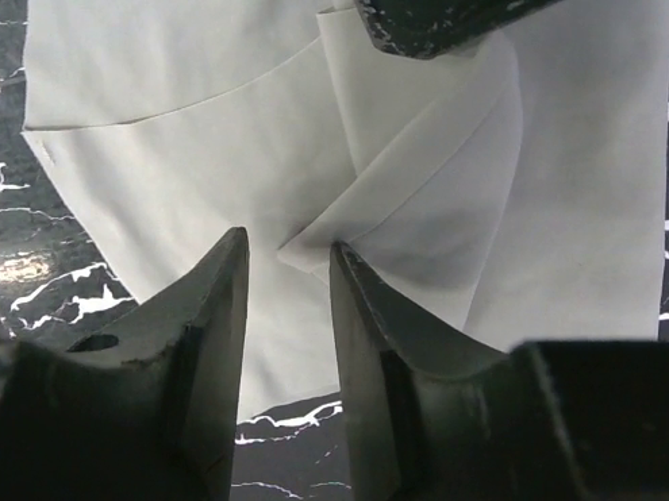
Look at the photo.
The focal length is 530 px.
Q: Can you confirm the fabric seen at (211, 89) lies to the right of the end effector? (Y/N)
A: N
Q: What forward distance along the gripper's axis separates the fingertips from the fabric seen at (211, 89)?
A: approximately 3.4 cm
